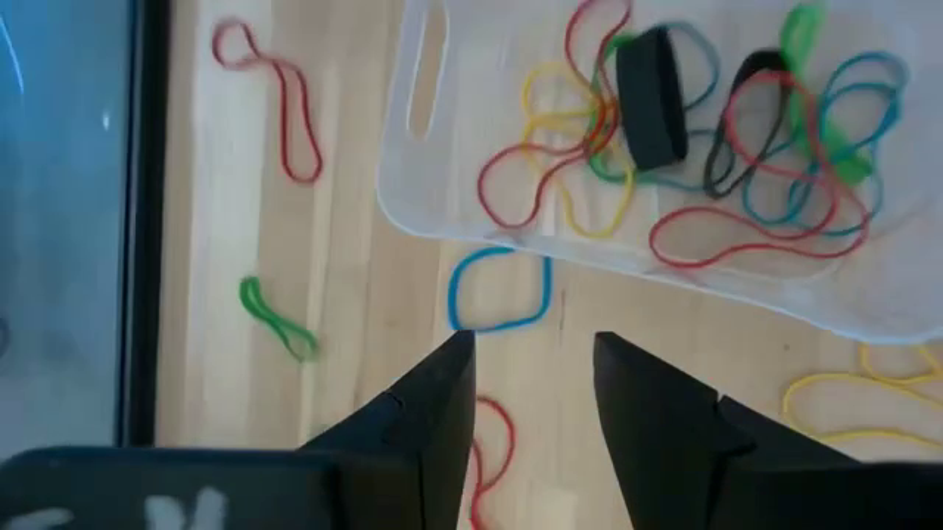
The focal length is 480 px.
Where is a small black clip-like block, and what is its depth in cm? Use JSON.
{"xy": [646, 65], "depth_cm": 20.3}
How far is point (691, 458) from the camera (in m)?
0.063
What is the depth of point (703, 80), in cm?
21.7
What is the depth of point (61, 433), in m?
0.412
